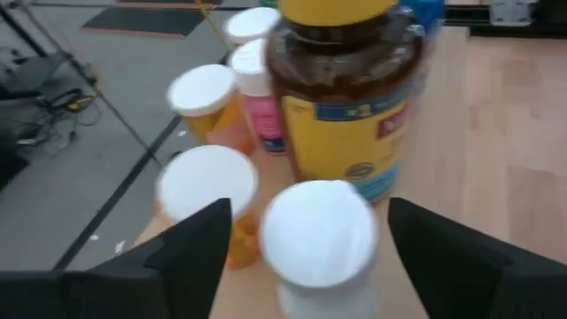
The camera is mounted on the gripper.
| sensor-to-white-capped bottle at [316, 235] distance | 9 cm |
